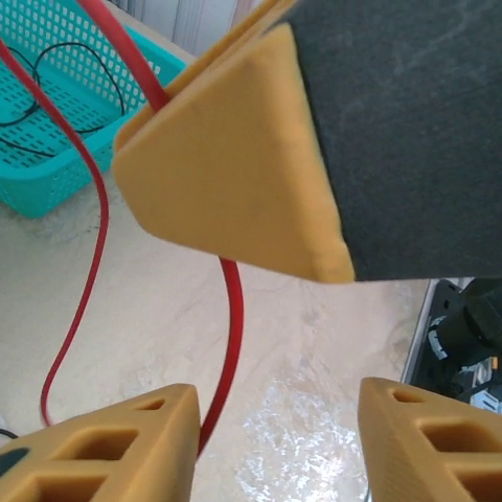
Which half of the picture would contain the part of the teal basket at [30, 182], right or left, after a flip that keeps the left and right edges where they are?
left
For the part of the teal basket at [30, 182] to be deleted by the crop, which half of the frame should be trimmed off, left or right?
left
